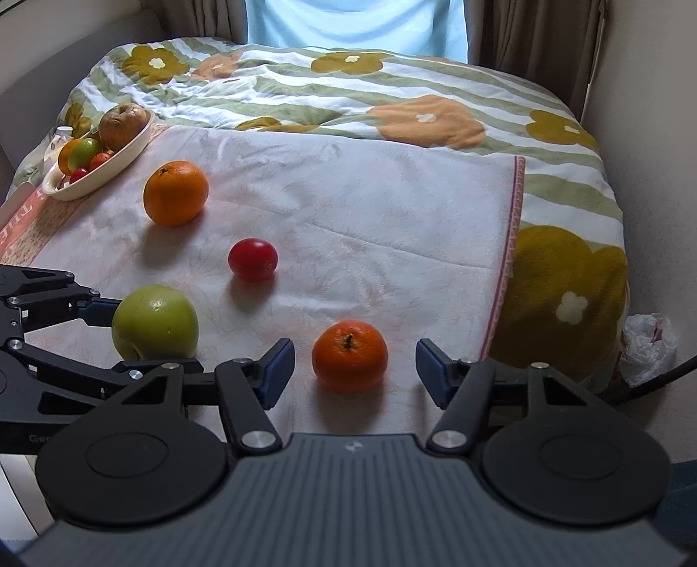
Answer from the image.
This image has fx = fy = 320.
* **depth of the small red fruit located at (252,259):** 20.4 centimeters.
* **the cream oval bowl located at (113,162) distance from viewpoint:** 29.3 centimeters.
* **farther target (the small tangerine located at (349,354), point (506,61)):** Point (506,61).
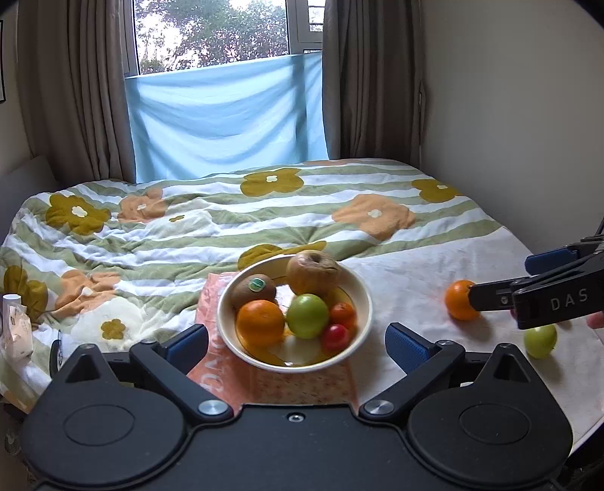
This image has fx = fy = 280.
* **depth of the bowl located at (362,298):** 36.6 centimeters.
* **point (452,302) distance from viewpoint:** 34.3 centimeters.
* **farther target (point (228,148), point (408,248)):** Point (228,148).
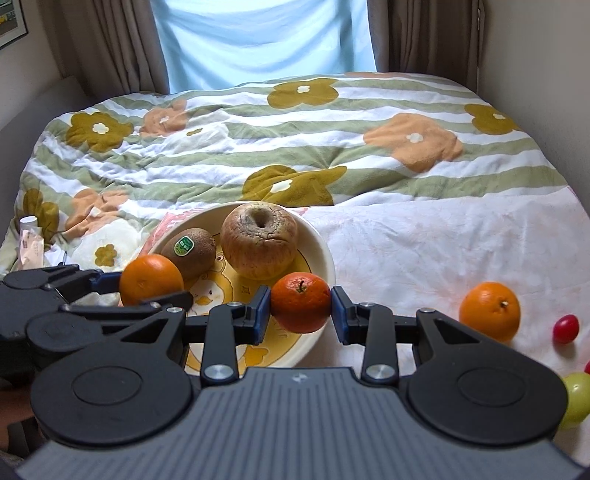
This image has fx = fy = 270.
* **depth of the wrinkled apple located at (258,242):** 22.4 centimeters.
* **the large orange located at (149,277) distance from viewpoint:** 18.9 centimeters.
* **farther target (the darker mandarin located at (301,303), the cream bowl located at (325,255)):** The cream bowl.
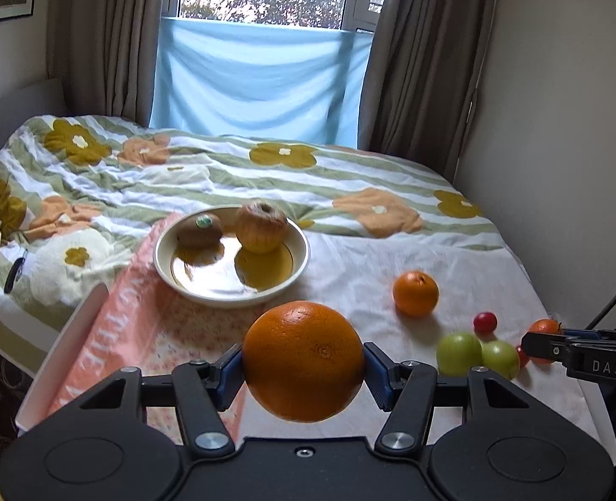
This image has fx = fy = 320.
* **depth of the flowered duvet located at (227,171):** 105.6 centimeters.
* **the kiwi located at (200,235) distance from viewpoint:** 40.5 centimeters.
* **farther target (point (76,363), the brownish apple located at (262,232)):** The brownish apple located at (262,232).
